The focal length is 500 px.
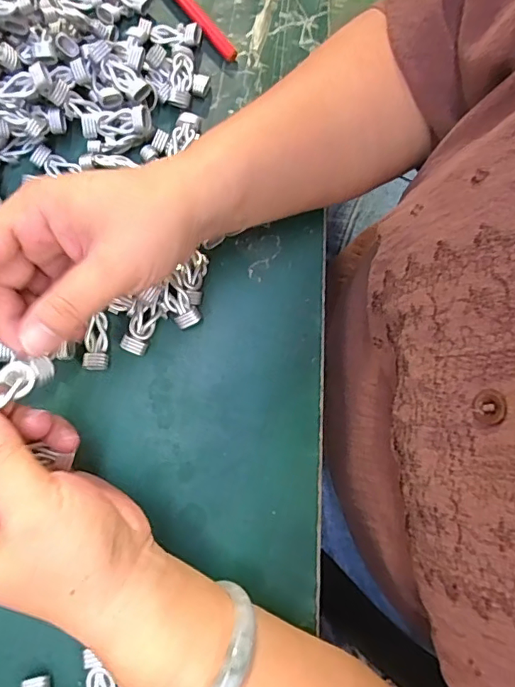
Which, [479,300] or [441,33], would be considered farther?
[441,33]

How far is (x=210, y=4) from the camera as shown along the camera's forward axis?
33.1cm

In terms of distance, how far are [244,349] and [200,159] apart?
117mm

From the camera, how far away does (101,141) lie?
29.8cm

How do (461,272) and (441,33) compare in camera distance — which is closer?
(461,272)

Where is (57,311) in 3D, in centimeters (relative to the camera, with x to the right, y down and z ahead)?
(-8.6, -1.4, 20.1)

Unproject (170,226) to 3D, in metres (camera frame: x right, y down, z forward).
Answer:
(-0.039, -0.053, 0.214)

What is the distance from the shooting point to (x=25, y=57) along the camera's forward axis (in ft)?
0.929

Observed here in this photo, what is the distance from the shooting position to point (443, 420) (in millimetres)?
214

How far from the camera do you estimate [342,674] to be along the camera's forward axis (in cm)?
24.7

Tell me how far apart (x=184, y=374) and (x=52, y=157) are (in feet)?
0.544

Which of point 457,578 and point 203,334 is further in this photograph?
point 203,334

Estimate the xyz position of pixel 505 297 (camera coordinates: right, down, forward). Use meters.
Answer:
(0.091, -0.018, 0.198)

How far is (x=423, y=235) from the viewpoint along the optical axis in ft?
0.755

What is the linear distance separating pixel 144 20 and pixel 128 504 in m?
0.311

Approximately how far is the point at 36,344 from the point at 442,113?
0.792ft

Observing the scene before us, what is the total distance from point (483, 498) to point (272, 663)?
11.7 centimetres

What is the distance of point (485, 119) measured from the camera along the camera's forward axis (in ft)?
0.783

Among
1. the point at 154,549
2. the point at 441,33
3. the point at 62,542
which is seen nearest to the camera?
the point at 62,542

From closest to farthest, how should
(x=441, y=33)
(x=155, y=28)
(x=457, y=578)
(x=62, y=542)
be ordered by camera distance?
1. (x=62, y=542)
2. (x=457, y=578)
3. (x=441, y=33)
4. (x=155, y=28)

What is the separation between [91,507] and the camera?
194 millimetres

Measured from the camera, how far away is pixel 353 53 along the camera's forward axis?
26.9 cm

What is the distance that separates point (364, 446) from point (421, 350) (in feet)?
0.359
